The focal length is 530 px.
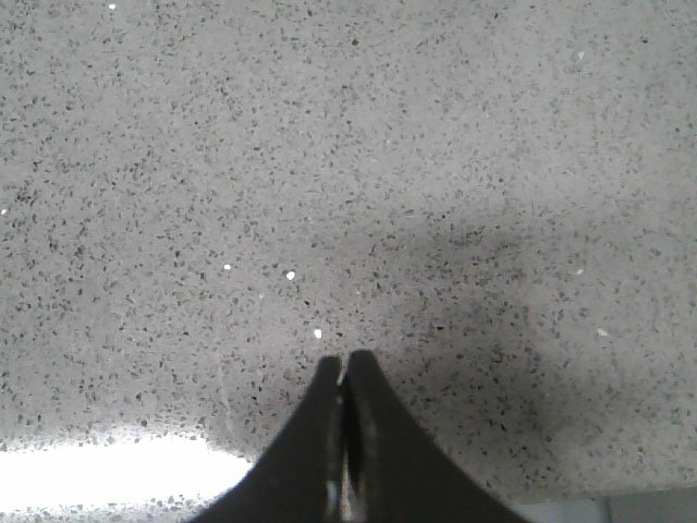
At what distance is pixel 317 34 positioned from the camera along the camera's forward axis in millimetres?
265

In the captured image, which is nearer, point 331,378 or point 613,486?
point 331,378

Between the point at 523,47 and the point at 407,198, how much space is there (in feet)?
0.33

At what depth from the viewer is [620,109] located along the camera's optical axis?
26.6cm

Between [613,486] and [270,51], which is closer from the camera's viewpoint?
[613,486]

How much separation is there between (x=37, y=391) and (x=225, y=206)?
0.11 m

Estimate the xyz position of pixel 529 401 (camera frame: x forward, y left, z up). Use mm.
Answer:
(233, -80, -66)

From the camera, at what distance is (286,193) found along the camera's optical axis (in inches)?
9.72

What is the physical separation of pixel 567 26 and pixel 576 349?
16.1 centimetres

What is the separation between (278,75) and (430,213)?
0.323 ft

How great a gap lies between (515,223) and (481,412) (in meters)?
0.09

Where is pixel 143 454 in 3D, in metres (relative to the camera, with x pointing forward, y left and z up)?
(0.220, 0.082, -0.084)

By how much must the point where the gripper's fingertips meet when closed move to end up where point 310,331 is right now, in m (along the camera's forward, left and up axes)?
(0.118, 0.018, -0.004)

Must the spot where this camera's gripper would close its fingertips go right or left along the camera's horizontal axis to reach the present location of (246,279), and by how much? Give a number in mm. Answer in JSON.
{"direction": "left", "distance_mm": 46}

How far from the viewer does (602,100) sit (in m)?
0.27

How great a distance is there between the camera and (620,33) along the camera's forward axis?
0.902 feet

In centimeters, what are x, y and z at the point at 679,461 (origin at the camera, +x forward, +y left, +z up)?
(23.1, -14.3, -9.1)

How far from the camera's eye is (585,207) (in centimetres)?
25.4

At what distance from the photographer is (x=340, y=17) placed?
268 millimetres

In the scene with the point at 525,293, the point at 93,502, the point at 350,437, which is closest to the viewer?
the point at 350,437

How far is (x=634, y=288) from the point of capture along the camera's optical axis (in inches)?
9.71

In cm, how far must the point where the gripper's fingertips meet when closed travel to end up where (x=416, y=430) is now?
3.5

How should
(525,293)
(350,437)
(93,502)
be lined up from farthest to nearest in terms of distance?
(525,293), (93,502), (350,437)

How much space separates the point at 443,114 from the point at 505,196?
0.05 metres

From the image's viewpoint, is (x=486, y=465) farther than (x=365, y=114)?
No

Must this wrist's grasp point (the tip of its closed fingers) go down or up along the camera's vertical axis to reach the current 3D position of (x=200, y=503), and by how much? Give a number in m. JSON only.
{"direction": "down", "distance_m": 0.070}

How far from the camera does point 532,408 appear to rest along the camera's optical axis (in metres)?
0.23
